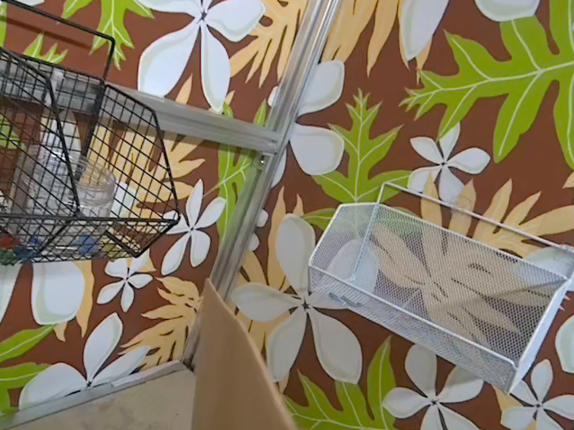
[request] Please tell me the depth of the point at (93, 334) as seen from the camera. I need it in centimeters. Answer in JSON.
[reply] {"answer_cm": 68.6}
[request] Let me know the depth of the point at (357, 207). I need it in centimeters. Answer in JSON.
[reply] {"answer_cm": 72.5}
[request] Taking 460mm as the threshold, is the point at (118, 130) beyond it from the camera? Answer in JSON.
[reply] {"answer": true}
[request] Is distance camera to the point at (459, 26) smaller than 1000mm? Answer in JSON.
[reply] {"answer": true}
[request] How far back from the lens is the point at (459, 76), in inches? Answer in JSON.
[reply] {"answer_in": 28.0}
